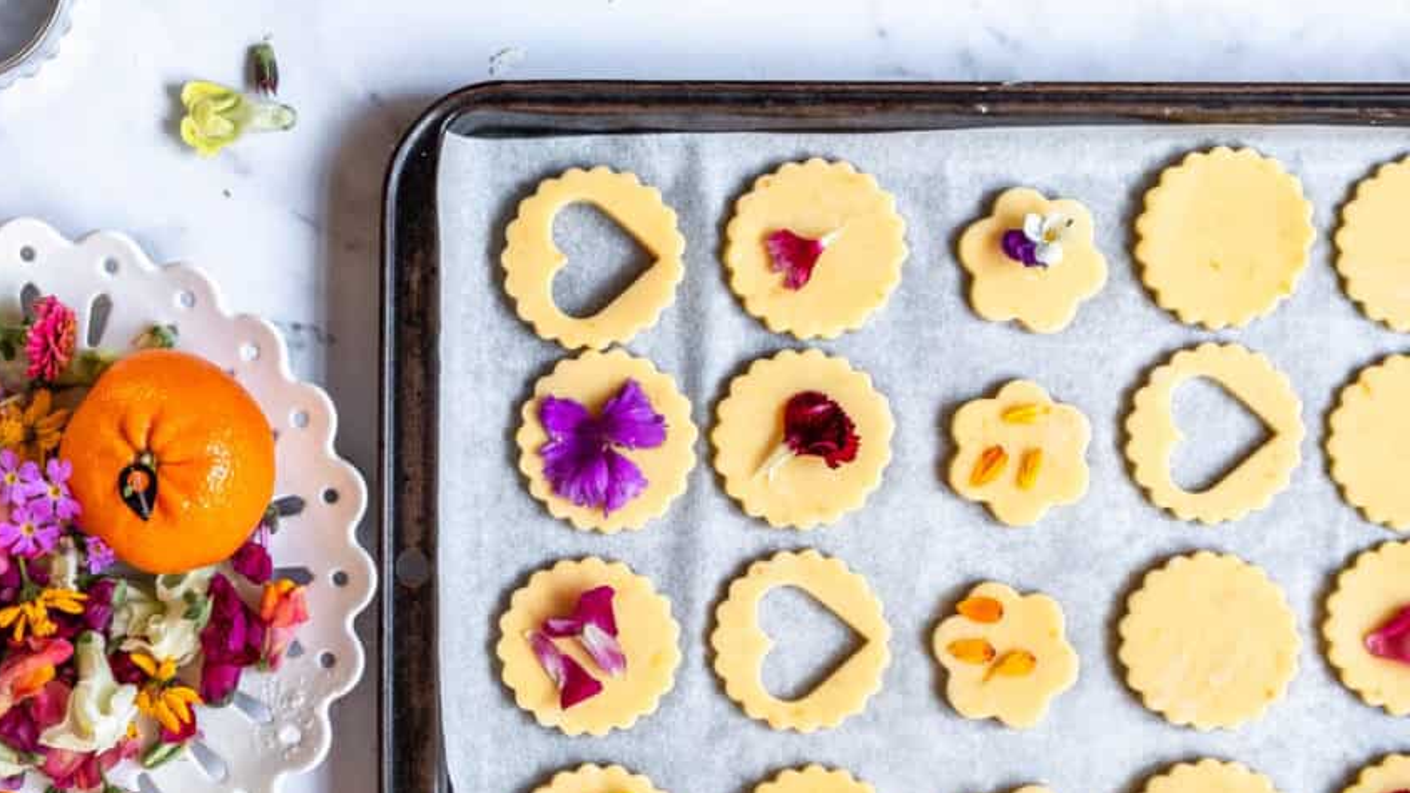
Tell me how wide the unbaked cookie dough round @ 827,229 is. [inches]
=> 2.3 in
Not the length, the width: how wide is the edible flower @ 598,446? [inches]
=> 1.6 in
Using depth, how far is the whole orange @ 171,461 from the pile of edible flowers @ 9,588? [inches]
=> 2.9 in
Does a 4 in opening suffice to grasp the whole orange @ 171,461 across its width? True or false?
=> true
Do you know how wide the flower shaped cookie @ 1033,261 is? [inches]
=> 1.8 in
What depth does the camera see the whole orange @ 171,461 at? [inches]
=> 25.7 in
